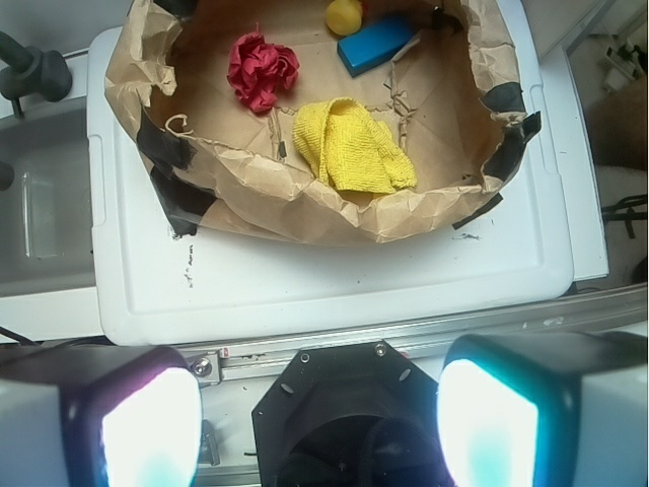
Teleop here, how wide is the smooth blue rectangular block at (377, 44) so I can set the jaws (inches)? Around 1.3 inches, I'd say.
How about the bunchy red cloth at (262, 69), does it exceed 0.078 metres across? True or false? False
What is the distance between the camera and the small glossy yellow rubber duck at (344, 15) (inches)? 10.4 inches from the camera.
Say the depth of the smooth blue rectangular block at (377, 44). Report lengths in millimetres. Approximately 276 millimetres.
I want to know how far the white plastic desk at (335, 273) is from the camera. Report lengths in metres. The white plastic desk at (335, 273) sits about 0.283 metres away.
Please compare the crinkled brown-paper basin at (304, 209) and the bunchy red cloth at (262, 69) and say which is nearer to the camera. the crinkled brown-paper basin
